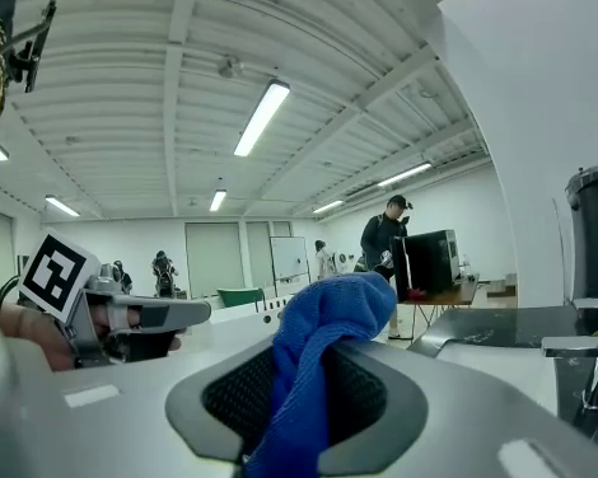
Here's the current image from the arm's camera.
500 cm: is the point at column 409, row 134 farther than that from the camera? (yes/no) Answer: no
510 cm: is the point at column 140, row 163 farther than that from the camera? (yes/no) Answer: no
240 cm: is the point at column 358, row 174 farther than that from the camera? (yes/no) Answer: yes
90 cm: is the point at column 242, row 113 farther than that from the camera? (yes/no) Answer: yes
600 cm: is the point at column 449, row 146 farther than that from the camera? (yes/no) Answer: no
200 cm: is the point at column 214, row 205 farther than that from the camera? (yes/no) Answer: yes
